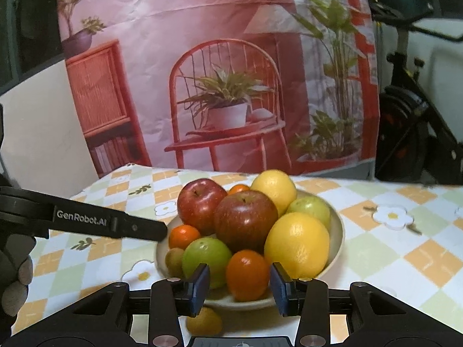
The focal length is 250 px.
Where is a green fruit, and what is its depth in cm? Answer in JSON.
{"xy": [313, 206], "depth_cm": 24.0}
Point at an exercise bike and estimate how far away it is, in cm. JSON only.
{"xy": [406, 151], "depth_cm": 98.6}
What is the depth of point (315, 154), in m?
1.02
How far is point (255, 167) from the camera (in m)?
0.98
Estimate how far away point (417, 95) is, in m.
0.82
